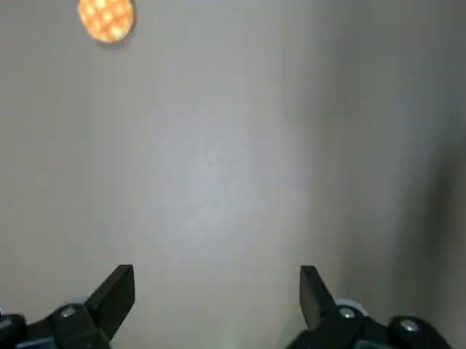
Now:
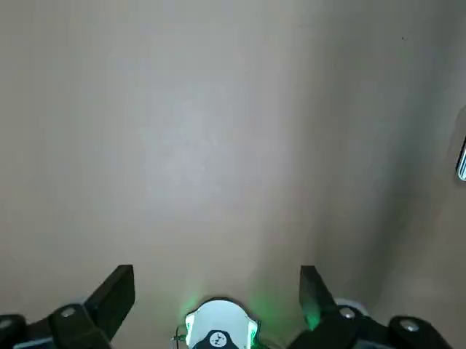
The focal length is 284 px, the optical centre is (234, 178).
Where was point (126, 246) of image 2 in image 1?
[154, 308]
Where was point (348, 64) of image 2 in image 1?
[360, 106]
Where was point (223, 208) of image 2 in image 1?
[249, 262]
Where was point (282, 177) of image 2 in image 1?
[307, 225]
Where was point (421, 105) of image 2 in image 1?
[445, 136]
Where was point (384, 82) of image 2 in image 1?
[401, 119]
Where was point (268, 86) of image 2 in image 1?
[281, 136]
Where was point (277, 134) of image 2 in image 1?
[296, 183]
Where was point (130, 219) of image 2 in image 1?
[156, 282]
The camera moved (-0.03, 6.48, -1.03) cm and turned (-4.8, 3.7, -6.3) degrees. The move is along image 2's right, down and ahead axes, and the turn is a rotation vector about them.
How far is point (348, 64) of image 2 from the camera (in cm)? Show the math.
In image 1: (360, 106)
Lens distortion: small
Corrected for the turn = (360, 106) rotated by (4.8, -3.7, 6.3) degrees = (350, 96)
Shift in y = 96 − 64 = 32 px
Pixels from centre = 96 − 178 = -82 px
Depth = (focal length × move down − pixels from centre × move ahead) ÷ shift = (284 × 6.48 − (-82) × (-1.03)) ÷ 32 = (1840.32 − 84.46) ÷ 32 = 1755.86 ÷ 32 = 54.9 cm
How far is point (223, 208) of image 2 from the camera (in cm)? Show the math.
In image 1: (249, 262)
Lens distortion: small
Corrected for the turn = (249, 262) rotated by (4.8, -3.7, 6.3) degrees = (223, 237)
Shift in y = 237 − 208 = 29 px
Pixels from centre = 237 − 178 = 59 px
Depth = (focal length × move down − pixels from centre × move ahead) ÷ shift = (284 × 6.48 − 59 × (-1.03)) ÷ 29 = (1840.32 − (-60.77)) ÷ 29 = 1901.09 ÷ 29 = 65.6 cm
